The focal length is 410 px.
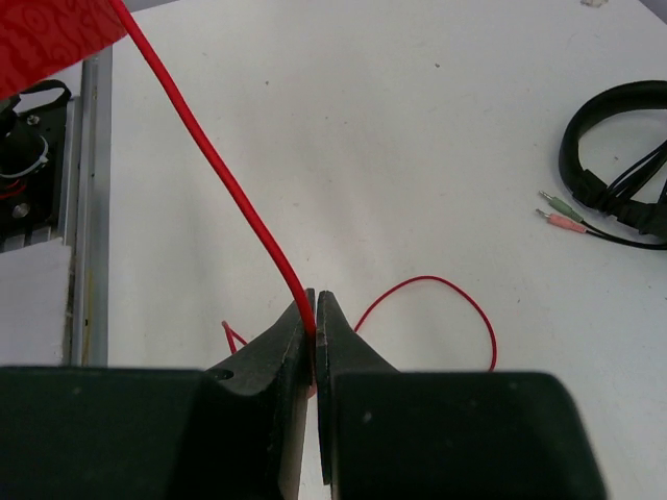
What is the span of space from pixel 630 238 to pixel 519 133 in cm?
15.3

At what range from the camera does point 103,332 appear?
38.5 centimetres

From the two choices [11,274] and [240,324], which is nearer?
[240,324]

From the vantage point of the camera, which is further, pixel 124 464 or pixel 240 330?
pixel 240 330

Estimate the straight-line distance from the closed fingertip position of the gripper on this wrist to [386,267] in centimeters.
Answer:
24.0

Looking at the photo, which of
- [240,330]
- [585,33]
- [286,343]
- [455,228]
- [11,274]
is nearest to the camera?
[286,343]

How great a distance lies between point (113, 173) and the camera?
480mm

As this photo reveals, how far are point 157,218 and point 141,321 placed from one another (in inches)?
4.62

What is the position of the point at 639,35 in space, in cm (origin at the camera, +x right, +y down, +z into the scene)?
(37.0, -26.7, 49.0)

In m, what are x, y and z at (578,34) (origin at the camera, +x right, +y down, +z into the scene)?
(0.305, -0.276, 0.503)

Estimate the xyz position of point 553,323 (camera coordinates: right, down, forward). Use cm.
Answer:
(18.5, 5.7, 34.1)

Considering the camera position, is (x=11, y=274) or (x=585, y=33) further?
(x=585, y=33)

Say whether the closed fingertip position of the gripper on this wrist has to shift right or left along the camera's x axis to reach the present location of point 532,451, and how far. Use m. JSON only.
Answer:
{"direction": "right", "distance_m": 0.022}

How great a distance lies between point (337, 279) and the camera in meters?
0.38

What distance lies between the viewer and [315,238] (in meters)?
0.41

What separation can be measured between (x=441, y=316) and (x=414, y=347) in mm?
37

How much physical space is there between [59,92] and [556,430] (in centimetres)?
68.4

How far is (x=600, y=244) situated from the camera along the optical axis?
1.212ft

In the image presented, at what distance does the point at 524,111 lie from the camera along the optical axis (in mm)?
454

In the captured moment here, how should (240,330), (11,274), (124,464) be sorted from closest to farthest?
(124,464) < (240,330) < (11,274)

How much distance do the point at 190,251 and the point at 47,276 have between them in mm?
153

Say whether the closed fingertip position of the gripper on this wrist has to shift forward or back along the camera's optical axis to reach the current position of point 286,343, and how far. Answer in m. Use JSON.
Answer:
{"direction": "back", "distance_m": 0.054}

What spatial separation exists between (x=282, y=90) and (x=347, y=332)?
1.562 ft

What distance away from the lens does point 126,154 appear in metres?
0.49

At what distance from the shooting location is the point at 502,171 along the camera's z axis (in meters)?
0.42

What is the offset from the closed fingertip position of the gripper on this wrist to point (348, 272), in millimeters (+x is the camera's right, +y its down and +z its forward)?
(20, -1, 235)

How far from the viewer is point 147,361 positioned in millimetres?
364
